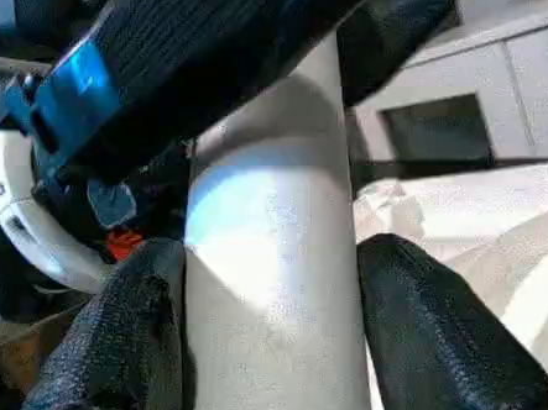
Q: Find out if the leg at pixel x=275, y=315 is farther than 6 cm from the camera
Options: No | Yes
A: Yes
Q: depth of the spot at pixel x=251, y=179
Options: 21.5 cm | 5.6 cm | 2.8 cm | 10.9 cm
A: 10.9 cm
Q: What's the depth of the spot at pixel x=313, y=294 in this frame?
Options: 9.8 cm | 4.7 cm
A: 9.8 cm
Q: So how far away from us is the spot at pixel x=197, y=326 in this picture?
Options: 2.3 cm | 9.7 cm | 4.8 cm | 1.2 cm
A: 9.7 cm
Q: Looking at this photo, what's the depth of the spot at pixel x=228, y=195?
Options: 2.7 cm | 10.8 cm | 1.3 cm | 5.4 cm
A: 10.8 cm
Q: For the log: distance between the spot at pixel x=251, y=179 and the leg at pixel x=275, y=315?
Options: 0.9 cm | 1.6 cm | 6.0 cm | 3.1 cm
A: 3.1 cm
